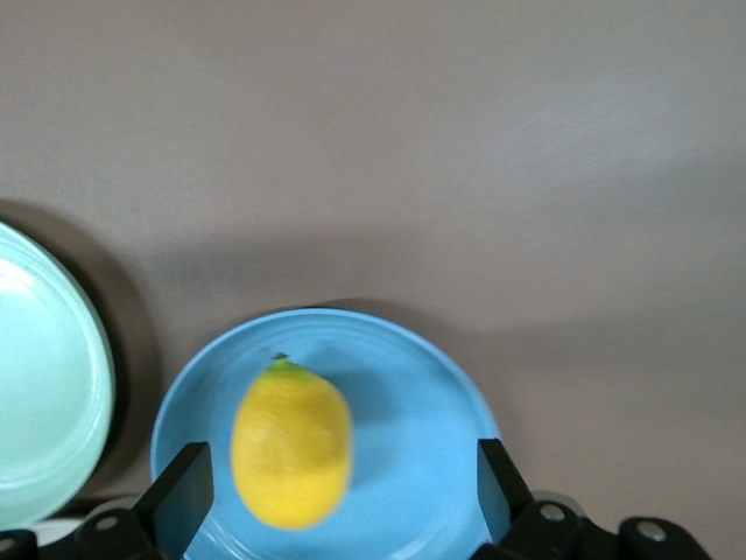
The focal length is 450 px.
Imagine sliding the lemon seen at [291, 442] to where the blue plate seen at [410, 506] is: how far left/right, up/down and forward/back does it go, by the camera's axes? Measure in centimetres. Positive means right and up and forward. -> +6.0, -6.0, +6.0
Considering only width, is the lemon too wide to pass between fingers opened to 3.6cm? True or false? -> true
